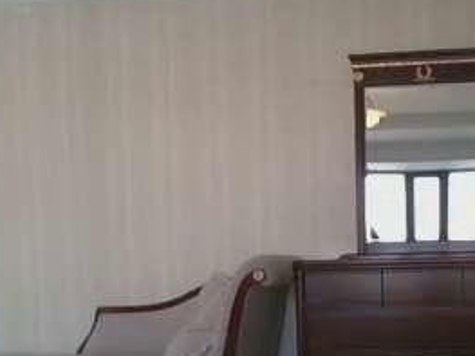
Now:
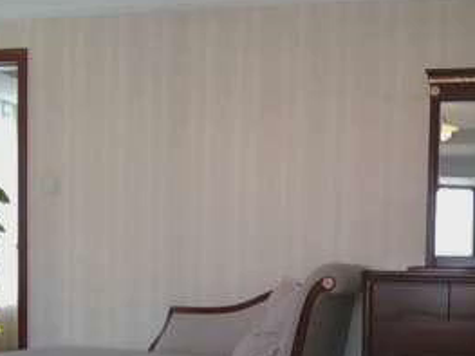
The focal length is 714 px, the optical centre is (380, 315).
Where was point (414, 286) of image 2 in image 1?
[347, 274]
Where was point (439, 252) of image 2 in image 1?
[371, 239]
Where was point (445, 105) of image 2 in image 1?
[369, 91]
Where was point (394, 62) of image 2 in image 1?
[316, 48]
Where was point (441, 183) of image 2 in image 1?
[369, 169]
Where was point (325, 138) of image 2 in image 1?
[250, 128]
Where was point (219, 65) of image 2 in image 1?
[135, 56]
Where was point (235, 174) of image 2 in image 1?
[158, 168]
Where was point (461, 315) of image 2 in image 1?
[395, 302]
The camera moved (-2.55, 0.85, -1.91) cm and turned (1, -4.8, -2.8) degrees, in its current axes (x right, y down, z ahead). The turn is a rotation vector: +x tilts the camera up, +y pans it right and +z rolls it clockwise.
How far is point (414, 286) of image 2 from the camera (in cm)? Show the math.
Same point in image 1: (347, 274)
Lens distortion: small
Without the rotation = (347, 274) rotated by (-1, 4.8, 2.8) degrees = (409, 286)
Disparity in x = 409 − 414 = -5 px, too small to triangulate
Depth by eye ≈ 312.2 cm
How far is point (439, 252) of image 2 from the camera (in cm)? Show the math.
Same point in image 1: (371, 239)
Lens distortion: small
Without the rotation = (371, 239) rotated by (-1, 4.8, 2.8) degrees = (434, 253)
Disparity in x = 434 − 439 = -5 px, too small to triangulate
Depth by eye ≈ 352.3 cm
